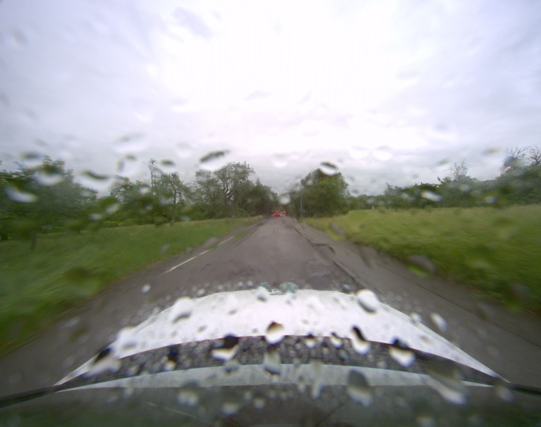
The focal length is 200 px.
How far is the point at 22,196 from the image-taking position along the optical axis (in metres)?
7.05

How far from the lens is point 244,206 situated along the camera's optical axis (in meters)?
48.3

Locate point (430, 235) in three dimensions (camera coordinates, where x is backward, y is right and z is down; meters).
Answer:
(-4.91, 3.78, 0.56)

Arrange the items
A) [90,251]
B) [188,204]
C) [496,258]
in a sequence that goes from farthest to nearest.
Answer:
[188,204] > [90,251] > [496,258]

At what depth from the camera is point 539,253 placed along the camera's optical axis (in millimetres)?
2977

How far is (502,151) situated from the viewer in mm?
21140

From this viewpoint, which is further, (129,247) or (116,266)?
(129,247)

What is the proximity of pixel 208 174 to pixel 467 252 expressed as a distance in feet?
112

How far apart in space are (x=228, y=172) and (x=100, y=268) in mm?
28046

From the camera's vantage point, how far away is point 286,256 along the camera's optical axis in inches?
284

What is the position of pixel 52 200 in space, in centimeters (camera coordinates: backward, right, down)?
(-779, -852, -43)

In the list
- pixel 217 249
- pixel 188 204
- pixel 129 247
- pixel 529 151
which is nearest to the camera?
pixel 129 247

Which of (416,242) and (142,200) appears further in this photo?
(142,200)

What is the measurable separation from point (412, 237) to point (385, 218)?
16.0ft

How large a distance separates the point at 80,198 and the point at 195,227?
786 cm

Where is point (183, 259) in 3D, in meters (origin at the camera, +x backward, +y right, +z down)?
(-7.35, -3.28, 1.69)

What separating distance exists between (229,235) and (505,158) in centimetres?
2936

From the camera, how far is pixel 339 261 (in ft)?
19.3

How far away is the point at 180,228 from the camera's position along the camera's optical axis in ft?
41.7

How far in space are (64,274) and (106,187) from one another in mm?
17947

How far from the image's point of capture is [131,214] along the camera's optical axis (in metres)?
51.3

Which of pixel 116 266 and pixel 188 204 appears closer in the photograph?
pixel 116 266

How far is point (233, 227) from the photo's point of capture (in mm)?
20272
